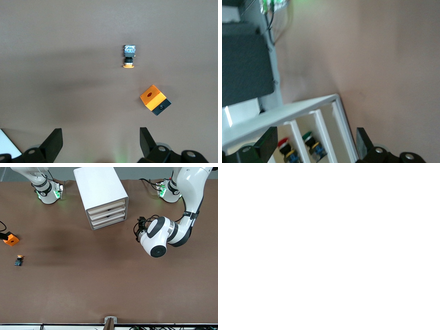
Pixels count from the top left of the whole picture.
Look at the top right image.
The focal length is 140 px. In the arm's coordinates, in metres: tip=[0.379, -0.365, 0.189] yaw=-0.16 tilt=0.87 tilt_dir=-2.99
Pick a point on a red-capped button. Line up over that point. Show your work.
Red-capped button: at (285, 149)
Where the gripper would land: (391, 91)
Gap right in the image ≈ -0.163 m
Gap up in the image ≈ -0.153 m
Image right, in the arm's axes = (cos(yaw), sin(yaw)) = (cos(-0.16), sin(-0.16)) = (0.987, -0.159)
Image up, in the arm's axes = (-sin(yaw), cos(yaw)) = (0.159, 0.987)
Move = gap right · image right + gap up · image up = -0.163 · (0.987, -0.159) + (-0.153) · (0.159, 0.987) = (-0.185, -0.125) m
Goal = tip + move = (0.379, -0.365) + (-0.185, -0.125) = (0.194, -0.490) m
Length of the move = √((-0.185)² + (-0.125)²) = 0.223 m
Already lined up (within 0.02 m)? 0.223 ≥ 0.02, so no
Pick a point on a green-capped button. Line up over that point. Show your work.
Green-capped button: at (313, 144)
Where the gripper would land: (391, 91)
Gap right in the image ≈ -0.143 m
Gap up in the image ≈ -0.166 m
Image right, in the arm's axes = (cos(yaw), sin(yaw)) = (cos(-0.16), sin(-0.16)) = (0.987, -0.159)
Image up, in the arm's axes = (-sin(yaw), cos(yaw)) = (0.159, 0.987)
Move = gap right · image right + gap up · image up = -0.143 · (0.987, -0.159) + (-0.166) · (0.159, 0.987) = (-0.168, -0.141) m
Goal = tip + move = (0.379, -0.365) + (-0.168, -0.141) = (0.211, -0.506) m
Length of the move = √((-0.168)² + (-0.141)²) = 0.219 m
Already lined up (within 0.02 m)? 0.219 ≥ 0.02, so no
